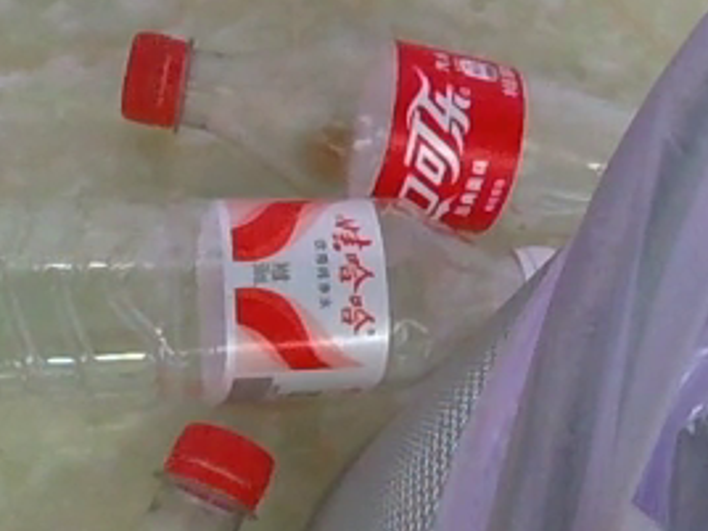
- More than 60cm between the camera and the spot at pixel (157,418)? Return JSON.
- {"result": false}
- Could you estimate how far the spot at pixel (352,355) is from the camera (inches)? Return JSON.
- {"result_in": 12.3}
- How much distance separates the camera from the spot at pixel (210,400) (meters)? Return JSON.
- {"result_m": 0.355}
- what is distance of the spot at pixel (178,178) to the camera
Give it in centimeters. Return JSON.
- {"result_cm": 37.7}
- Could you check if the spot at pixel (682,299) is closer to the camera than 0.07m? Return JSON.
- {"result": false}
